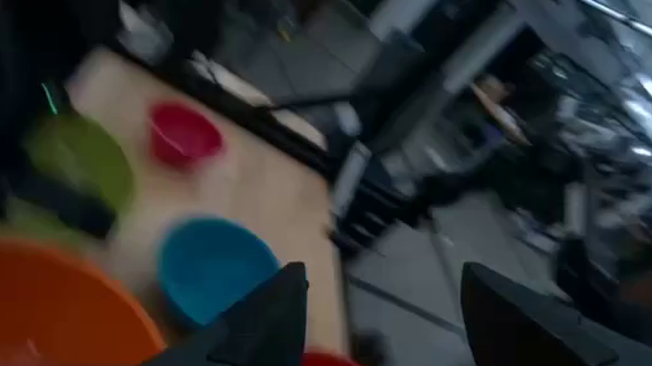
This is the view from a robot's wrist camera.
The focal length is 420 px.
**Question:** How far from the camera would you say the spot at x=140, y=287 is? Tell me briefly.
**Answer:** I'd estimate 0.45 meters.

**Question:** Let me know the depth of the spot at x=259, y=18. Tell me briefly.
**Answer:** Depth: 3.80 meters.

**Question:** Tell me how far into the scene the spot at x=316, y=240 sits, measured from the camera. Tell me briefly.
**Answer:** Roughly 0.72 meters from the viewpoint.

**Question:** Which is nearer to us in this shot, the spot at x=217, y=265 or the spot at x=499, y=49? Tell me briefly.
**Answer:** The spot at x=217, y=265 is the nearer one.

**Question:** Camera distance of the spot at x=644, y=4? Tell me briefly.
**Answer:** That's 4.27 meters.

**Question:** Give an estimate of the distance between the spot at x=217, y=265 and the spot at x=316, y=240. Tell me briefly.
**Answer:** About 0.24 meters apart.

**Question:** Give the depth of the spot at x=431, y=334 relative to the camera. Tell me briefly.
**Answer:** Somewhere near 2.20 meters.

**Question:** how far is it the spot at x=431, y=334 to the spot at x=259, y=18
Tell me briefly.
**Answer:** approx 2.99 meters

